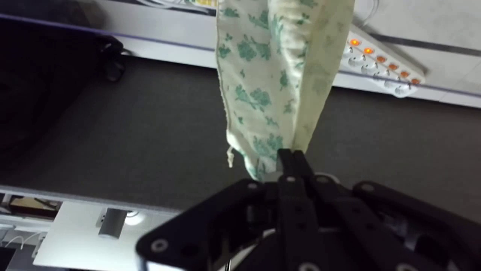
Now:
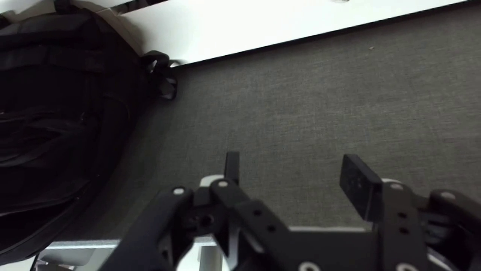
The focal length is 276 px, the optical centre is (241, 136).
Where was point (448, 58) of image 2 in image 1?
[320, 119]
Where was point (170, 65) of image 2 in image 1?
[121, 52]
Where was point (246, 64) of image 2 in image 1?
[188, 74]
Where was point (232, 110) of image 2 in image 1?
[167, 108]
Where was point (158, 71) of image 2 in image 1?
[109, 54]
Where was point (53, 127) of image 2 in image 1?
[4, 79]
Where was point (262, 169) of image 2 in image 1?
[180, 160]
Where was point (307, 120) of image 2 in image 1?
[222, 133]
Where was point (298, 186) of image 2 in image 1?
[203, 178]
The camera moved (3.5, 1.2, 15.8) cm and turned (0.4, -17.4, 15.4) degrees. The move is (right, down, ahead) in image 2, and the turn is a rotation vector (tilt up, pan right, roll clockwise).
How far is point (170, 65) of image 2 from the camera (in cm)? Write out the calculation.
Same point in image 1: (121, 52)
Lens distortion: small
With the camera's turn undone = (121, 52) rotated by (-0.4, 17.4, -15.4) degrees = (195, 82)
Disparity in x = 195 - 170 = 25 px
Pixels from centre = 195 - 241 = -46 px
Depth = (focal length * move right - pixels from centre * move ahead) / disparity = (276 * 3.5 - (-46) * 15.8) / 25 = (966 - (-726.8)) / 25 = 1692.8 / 25 = 67.7 cm
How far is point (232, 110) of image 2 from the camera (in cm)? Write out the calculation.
Same point in image 1: (167, 108)
Lens distortion: small
With the camera's turn undone = (167, 108) rotated by (-0.4, 17.4, -15.4) degrees = (247, 120)
Disparity in x = 247 - 232 = 15 px
Pixels from centre = 247 - 241 = 6 px
Depth = (focal length * move right - pixels from centre * move ahead) / disparity = (276 * 3.5 - 6 * 15.8) / 15 = (966 - 94.8) / 15 = 871.2 / 15 = 58.1 cm
